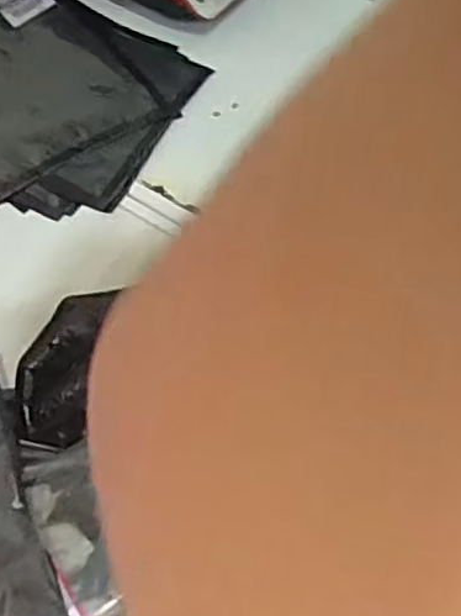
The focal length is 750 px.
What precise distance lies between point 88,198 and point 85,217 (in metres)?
0.019

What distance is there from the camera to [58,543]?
0.476 m

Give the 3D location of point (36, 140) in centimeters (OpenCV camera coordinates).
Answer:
(-17.5, -15.1, 65.5)

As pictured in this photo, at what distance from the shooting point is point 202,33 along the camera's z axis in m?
0.735

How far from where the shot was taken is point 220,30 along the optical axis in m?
0.743

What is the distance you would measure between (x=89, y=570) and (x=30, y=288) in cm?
21.5

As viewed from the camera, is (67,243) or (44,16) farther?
(44,16)

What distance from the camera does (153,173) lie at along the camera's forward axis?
2.066ft

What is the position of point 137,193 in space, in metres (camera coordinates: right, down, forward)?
(-0.079, -0.097, 0.622)

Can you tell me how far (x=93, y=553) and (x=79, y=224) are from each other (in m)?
0.259

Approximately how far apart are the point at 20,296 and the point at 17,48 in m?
0.283

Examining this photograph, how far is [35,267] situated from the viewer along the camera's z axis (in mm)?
585

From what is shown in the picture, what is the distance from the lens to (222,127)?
0.681m

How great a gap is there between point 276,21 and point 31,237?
0.368 m

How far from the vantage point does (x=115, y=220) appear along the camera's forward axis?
2.007 feet

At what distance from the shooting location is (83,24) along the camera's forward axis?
0.728 metres

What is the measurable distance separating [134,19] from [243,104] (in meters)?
0.155

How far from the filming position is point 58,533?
18.85 inches

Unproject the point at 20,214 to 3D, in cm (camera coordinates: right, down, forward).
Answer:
(-17.5, -7.8, 60.8)
